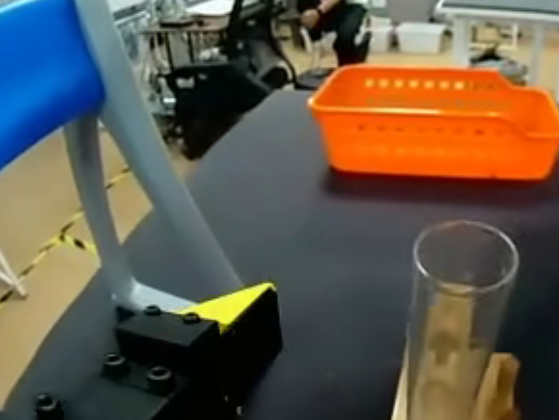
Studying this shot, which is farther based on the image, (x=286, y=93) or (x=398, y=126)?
(x=286, y=93)

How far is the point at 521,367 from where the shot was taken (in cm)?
24.0

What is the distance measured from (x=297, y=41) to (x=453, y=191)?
4073mm

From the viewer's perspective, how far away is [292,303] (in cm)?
34.2

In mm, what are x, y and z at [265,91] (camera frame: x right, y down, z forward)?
(-68, -448, 1546)

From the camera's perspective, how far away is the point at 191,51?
1941 millimetres

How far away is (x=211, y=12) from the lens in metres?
1.874

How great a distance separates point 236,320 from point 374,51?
3.730m

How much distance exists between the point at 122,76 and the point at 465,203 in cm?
34.9

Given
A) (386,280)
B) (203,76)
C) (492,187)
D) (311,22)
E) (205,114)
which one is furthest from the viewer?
(311,22)

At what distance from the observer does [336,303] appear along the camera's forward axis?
0.333 metres

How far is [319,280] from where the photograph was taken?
0.358 meters

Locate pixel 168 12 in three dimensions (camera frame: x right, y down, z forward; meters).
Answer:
(-0.866, -1.290, 2.572)

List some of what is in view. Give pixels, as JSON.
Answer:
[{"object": "upright test tube", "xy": [461, 324]}]

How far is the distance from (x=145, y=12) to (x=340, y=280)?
3.075 meters

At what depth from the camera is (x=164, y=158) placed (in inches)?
9.23

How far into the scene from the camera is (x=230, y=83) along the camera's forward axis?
1556mm

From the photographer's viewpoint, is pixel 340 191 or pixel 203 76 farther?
pixel 203 76
